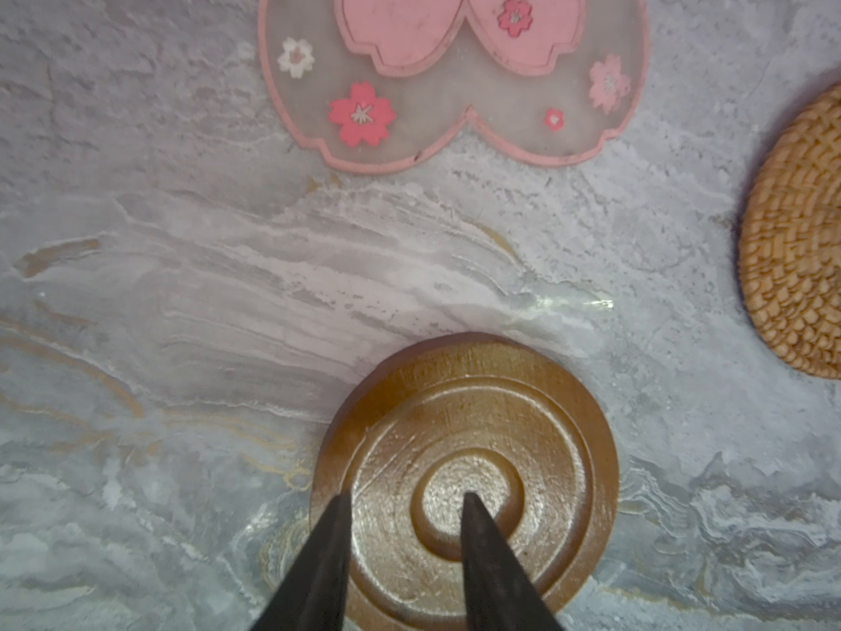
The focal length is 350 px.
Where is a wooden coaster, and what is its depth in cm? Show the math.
Location: (468, 415)
Edges: (311, 511), (615, 450)
Size in the image = √((615 - 311)² + (511 - 450)²) = 310 px
Actual size ≈ 10.6 cm
Distance = focal length · actual size / size in the image = 350 · 10.6 / 310 = 12.0 cm
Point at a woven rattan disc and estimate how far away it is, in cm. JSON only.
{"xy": [818, 165], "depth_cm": 12.4}
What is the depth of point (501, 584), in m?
0.06
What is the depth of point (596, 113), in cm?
11.5
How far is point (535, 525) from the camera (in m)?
0.13
